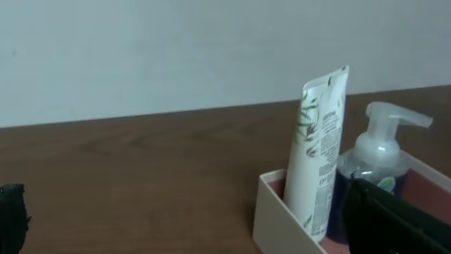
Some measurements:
How far back from the lens is the white bottle at column 372, row 162, in cm? Round it. Somewhere near 35 cm.
how much distance between gripper fingers and the box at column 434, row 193
Answer in cm. Round it. Something like 40 cm.
side-to-side offset of the white bottle at column 372, row 162 from fingertips
Answer in cm. Round it. 20 cm right or so.
